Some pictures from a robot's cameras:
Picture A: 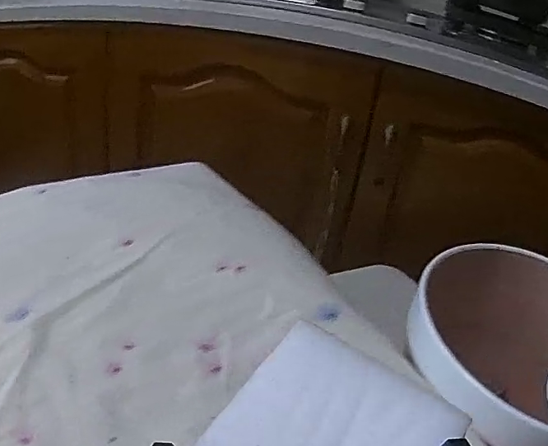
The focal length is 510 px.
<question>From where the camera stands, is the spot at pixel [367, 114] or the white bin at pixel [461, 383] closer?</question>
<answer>the white bin at pixel [461, 383]</answer>
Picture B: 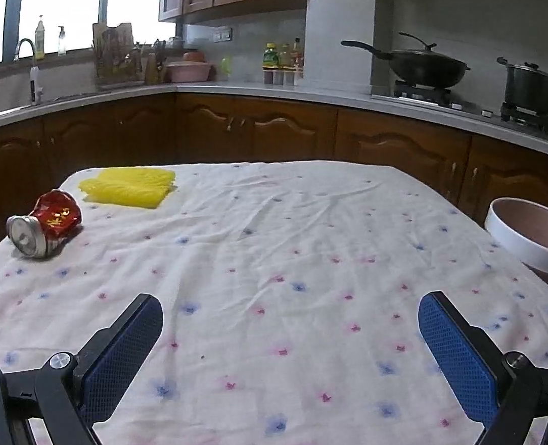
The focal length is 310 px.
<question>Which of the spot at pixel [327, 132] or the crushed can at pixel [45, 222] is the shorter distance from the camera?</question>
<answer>the crushed can at pixel [45, 222]</answer>
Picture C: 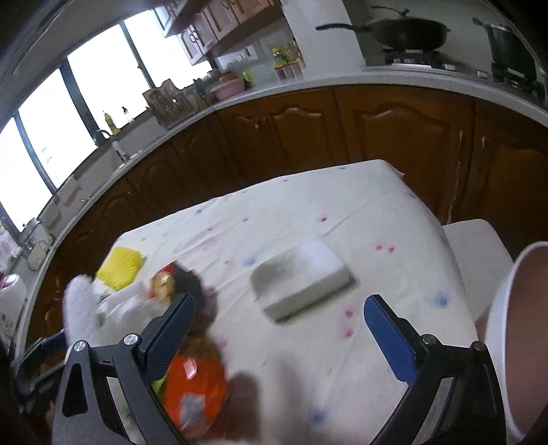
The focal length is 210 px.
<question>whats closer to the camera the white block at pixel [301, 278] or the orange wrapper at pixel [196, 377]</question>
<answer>the orange wrapper</answer>
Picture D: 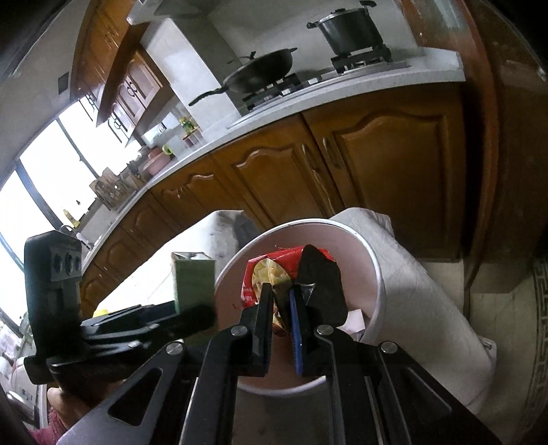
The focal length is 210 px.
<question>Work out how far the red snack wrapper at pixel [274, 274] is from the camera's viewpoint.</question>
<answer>12.2 cm</answer>
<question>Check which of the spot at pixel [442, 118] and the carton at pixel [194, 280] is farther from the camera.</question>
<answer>the spot at pixel [442, 118]</answer>
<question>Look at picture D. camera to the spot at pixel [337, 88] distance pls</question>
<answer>39.8 cm</answer>
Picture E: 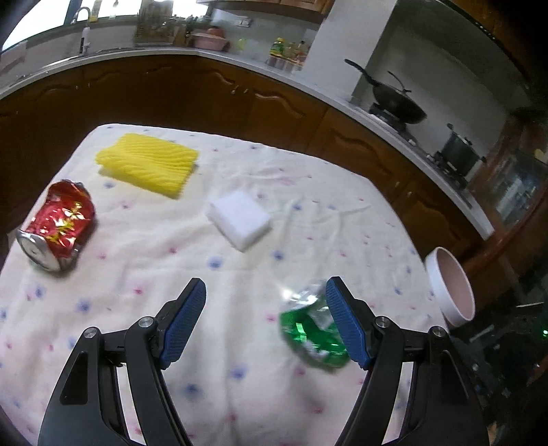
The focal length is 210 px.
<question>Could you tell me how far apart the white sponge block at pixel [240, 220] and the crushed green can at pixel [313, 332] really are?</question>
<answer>13.7 cm</answer>
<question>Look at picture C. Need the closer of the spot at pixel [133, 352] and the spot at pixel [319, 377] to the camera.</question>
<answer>the spot at pixel [133, 352]</answer>
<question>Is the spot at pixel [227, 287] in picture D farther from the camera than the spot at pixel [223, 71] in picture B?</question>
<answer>no</answer>
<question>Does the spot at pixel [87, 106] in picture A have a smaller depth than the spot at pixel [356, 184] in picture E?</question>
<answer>no</answer>
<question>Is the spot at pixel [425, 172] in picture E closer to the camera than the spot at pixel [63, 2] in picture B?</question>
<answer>yes</answer>
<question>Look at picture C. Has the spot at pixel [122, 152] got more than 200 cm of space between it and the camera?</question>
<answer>no</answer>
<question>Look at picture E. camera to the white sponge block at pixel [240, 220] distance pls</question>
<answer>22.8 cm</answer>
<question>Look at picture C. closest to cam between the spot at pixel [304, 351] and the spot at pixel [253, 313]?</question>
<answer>the spot at pixel [304, 351]</answer>
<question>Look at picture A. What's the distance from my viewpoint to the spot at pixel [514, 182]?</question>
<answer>74.4 cm</answer>
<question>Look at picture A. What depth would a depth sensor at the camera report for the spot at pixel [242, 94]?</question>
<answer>78.0 cm</answer>
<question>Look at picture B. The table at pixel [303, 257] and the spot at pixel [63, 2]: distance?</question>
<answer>204.7 cm</answer>
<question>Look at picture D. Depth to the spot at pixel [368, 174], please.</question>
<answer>57.1 cm</answer>
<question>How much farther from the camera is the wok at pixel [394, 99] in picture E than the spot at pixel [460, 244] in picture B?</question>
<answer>37.5 cm</answer>
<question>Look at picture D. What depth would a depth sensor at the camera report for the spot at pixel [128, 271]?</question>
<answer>120.2 cm</answer>
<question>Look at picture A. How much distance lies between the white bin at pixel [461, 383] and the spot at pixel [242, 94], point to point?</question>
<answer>61.3 cm</answer>
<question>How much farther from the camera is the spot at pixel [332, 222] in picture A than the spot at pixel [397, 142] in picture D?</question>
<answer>40.0 cm</answer>
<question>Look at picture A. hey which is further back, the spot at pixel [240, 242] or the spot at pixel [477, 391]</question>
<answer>the spot at pixel [240, 242]</answer>
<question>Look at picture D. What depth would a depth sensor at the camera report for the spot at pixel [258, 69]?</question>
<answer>62.0 cm</answer>
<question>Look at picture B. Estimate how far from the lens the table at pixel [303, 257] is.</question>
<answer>30.9 cm</answer>
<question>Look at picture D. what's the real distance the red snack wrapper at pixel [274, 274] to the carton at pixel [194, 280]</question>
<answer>6.1 cm</answer>
